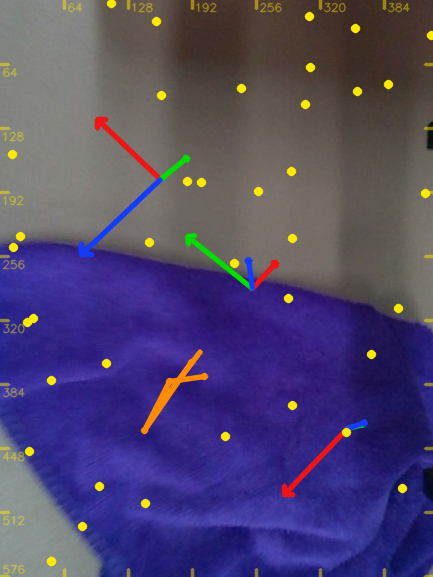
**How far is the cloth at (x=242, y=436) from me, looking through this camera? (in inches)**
8.3 inches.

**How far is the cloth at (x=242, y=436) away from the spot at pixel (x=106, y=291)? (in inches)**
3.0 inches.

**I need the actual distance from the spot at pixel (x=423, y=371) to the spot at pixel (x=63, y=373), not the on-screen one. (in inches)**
5.9 inches.

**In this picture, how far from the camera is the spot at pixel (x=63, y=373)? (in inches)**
8.3 inches.

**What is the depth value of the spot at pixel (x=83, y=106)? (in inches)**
8.5 inches.

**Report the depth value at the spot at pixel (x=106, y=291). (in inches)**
8.4 inches.

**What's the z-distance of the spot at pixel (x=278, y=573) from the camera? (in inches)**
8.8 inches.

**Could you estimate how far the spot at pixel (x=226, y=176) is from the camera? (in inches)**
9.0 inches.

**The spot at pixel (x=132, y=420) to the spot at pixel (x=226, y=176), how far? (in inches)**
4.2 inches.

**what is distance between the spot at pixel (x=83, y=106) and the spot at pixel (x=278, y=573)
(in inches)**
8.1 inches.

